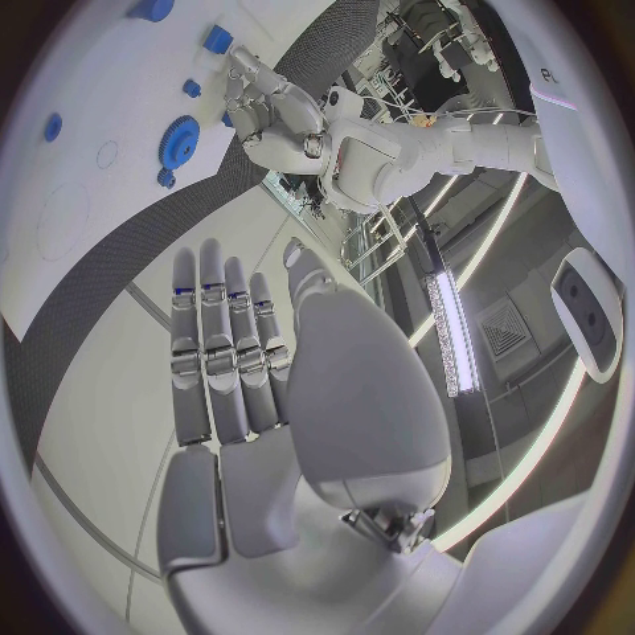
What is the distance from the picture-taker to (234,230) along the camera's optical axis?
46.32 inches

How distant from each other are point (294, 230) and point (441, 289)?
1133 mm

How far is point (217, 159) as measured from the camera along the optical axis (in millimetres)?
271

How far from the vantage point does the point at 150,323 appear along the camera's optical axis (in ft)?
2.925

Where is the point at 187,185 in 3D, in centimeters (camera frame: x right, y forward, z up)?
(-22.3, 24.1, 19.0)

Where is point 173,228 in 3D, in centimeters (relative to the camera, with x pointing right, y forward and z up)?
(-28.8, 29.1, 15.1)

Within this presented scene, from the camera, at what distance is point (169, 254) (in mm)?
977

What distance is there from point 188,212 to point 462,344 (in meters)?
0.808

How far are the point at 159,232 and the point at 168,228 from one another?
0.096 feet

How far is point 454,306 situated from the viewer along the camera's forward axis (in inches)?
19.47

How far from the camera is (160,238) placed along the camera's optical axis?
0.264m

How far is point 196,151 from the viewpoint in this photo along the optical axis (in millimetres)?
199

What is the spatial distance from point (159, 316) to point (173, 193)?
3.518ft

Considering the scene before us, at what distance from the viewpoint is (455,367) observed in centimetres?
44.9

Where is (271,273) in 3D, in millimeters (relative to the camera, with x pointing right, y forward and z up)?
(-284, 1258, 258)

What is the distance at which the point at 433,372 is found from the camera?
1.962 meters

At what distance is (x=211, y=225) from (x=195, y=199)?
1.000 m

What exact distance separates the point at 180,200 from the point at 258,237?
1054 mm
